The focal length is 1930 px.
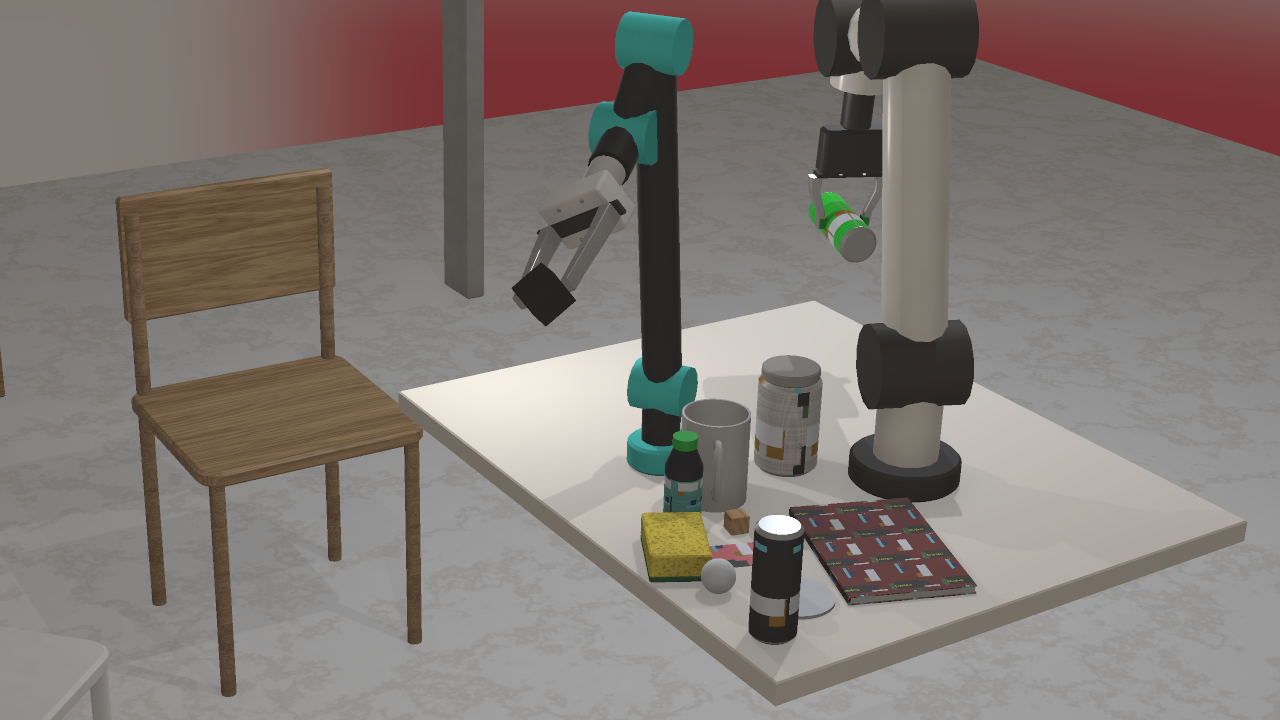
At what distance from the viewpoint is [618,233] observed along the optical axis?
6.049m

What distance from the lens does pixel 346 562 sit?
404.9 cm

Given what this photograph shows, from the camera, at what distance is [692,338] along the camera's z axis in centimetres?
288.2

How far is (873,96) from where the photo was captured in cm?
258.3

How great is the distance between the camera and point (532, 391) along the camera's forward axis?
2.683 metres

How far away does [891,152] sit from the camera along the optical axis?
233.8cm

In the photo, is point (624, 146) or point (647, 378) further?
point (647, 378)

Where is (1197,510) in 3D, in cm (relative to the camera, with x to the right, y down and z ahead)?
(69.5, 18.8, 240.9)

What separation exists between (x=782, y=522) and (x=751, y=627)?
12.4cm

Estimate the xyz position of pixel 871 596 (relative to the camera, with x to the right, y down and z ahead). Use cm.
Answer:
(26.0, 26.5, 216.8)

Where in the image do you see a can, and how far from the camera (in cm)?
[845, 229], 262.0 cm

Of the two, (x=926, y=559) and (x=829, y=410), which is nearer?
(x=926, y=559)

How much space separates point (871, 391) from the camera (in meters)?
2.389

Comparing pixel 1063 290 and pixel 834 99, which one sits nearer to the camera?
pixel 1063 290

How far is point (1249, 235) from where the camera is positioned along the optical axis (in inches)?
245.13

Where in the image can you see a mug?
(721, 450)

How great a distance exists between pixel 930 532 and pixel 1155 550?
26.9 centimetres

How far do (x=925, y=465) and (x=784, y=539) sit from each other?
447 millimetres

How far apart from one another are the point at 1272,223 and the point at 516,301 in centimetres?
483.0
